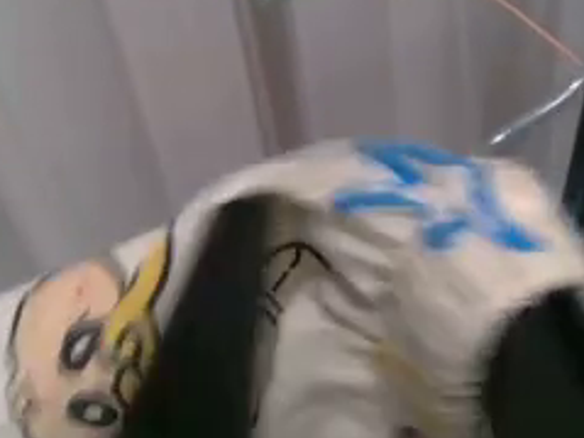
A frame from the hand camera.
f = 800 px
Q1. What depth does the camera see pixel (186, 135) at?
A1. Its depth is about 108.5 cm.

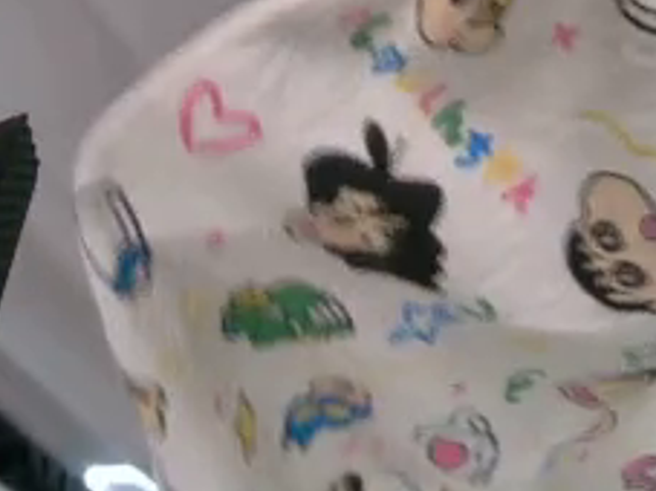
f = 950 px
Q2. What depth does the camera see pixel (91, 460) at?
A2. Its depth is about 131.5 cm.

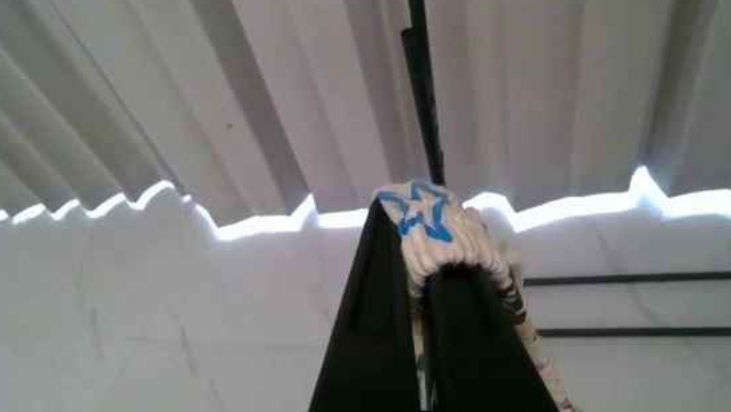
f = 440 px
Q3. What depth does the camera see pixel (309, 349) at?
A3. Its depth is about 113.9 cm.

